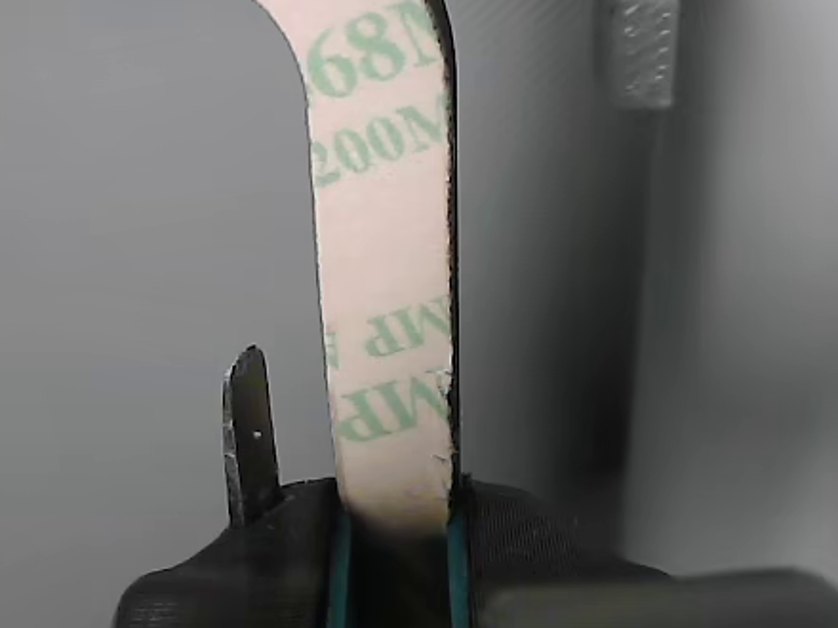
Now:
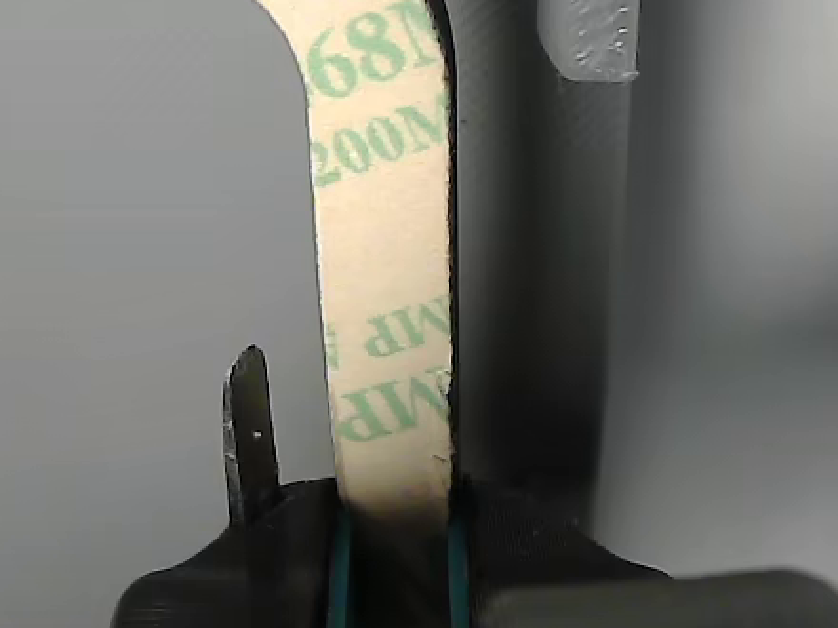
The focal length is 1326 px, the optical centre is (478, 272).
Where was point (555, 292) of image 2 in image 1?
[600, 294]
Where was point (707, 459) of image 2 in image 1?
[723, 468]
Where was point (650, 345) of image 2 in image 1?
[673, 363]
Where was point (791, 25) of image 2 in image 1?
[795, 79]
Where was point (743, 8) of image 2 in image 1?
[754, 65]
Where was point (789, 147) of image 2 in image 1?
[793, 186]
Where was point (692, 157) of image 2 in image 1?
[710, 195]
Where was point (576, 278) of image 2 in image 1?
[617, 282]
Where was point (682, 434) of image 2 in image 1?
[701, 445]
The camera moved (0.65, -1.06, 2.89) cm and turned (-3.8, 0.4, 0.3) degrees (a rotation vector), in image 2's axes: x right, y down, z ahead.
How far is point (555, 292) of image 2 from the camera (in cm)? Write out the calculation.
In image 1: (600, 294)
Lens distortion: small
Without the rotation = (600, 294) rotated by (3.8, -0.4, -0.3) degrees = (591, 205)
Disparity in y = 205 - 292 = -87 px
Pixels from centre = 205 - 272 = -67 px
Depth = (focal length · move down - pixels from centre · move ahead) / disparity = (1326 · (-1.06) - (-67) · 2.89) / (-87) = (-1405.56 - (-193.63)) / (-87) = -1211.93 / (-87) = 13.9 cm
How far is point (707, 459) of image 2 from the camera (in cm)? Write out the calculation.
In image 1: (723, 468)
Lens distortion: small
Without the rotation = (723, 468) rotated by (3.8, -0.4, -0.3) degrees = (712, 377)
Disparity in y = 377 - 459 = -82 px
Pixels from centre = 377 - 272 = 105 px
Depth = (focal length · move down - pixels from centre · move ahead) / disparity = (1326 · (-1.06) - 105 · 2.89) / (-82) = (-1405.56 - 303.45) / (-82) = -1709.01 / (-82) = 20.8 cm
